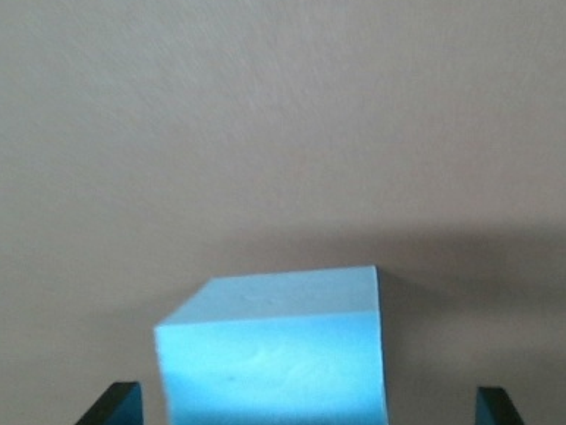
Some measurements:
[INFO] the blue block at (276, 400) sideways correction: left 0.3 inches
